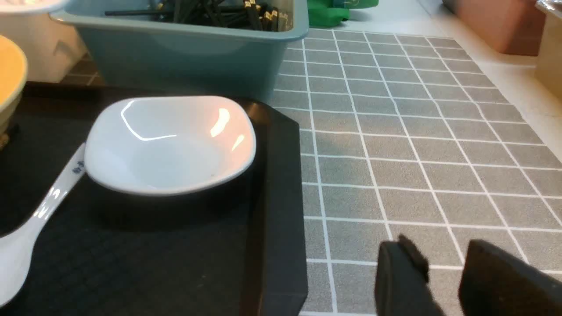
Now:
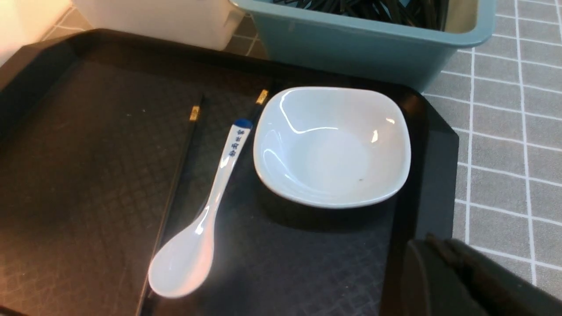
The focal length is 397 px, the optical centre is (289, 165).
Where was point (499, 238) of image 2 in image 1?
[352, 208]
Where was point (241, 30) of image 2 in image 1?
[78, 69]
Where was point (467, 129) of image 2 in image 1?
[310, 128]
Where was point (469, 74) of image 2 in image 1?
[305, 91]
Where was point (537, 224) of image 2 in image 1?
[383, 191]
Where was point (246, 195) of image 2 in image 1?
[78, 209]
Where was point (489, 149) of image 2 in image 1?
[331, 141]
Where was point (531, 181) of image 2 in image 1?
[371, 160]
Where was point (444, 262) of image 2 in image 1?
on the gripper
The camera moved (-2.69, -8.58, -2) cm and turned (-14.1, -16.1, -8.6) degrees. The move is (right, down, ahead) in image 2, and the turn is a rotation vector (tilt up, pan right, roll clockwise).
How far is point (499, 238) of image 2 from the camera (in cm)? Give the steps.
In image 1: (352, 208)
Lens distortion: small
Without the rotation = (352, 208) rotated by (14.1, 16.1, 8.6) degrees = (475, 128)
Parallax in y = 128 − 238 = -110 px
Pixels from centre = 128 − 165 = -37 px
Depth = (focal length × move down − pixels from centre × move ahead) / parallax = (397 × (-8.58) − (-37) × (-2)) / (-110) = (-3406.26 − 74) / (-110) = -3480.26 / (-110) = 31.6 cm
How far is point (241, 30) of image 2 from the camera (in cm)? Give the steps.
In image 1: (78, 69)
Lens distortion: small
Without the rotation = (78, 69) rotated by (14.1, 16.1, 8.6) degrees = (215, -51)
Parallax in y = -51 − 30 = -81 px
Pixels from centre = -51 − 165 = -216 px
Depth = (focal length × move down − pixels from centre × move ahead) / parallax = (397 × (-8.58) − (-216) × (-2)) / (-81) = (-3406.26 − 432) / (-81) = -3838.26 / (-81) = 47.4 cm
